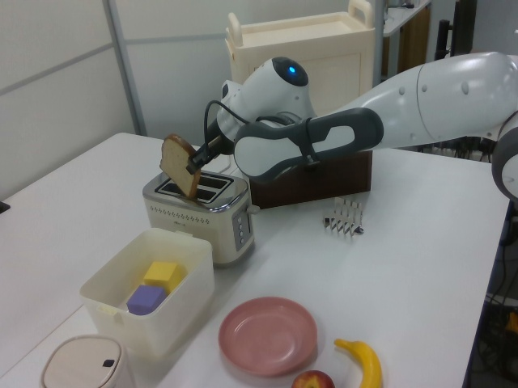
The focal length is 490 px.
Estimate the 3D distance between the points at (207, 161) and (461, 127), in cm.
52.3
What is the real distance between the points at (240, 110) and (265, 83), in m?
0.08
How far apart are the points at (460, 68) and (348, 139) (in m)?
0.17
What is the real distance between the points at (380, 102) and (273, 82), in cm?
20.0
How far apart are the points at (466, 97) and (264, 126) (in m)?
0.30
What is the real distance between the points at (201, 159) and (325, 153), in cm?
37.0
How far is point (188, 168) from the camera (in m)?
1.05
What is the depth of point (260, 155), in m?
0.77
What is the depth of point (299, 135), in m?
0.72
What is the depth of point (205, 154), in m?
0.97
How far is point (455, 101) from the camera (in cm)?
62.1
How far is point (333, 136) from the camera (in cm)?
69.8
